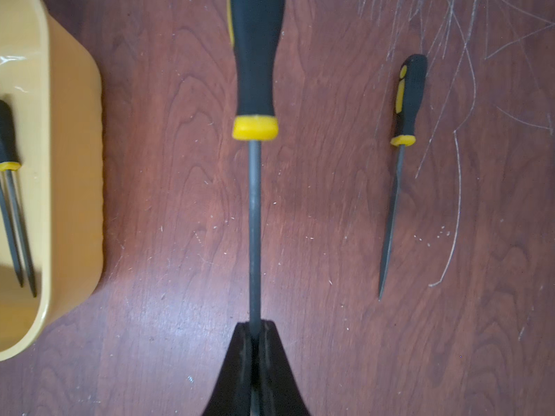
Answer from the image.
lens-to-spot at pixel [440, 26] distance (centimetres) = 19.2
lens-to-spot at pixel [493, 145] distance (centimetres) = 19.4
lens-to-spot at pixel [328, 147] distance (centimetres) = 19.4
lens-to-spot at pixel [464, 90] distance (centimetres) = 19.3
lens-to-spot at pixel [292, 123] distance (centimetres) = 19.3
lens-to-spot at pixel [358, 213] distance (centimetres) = 19.5
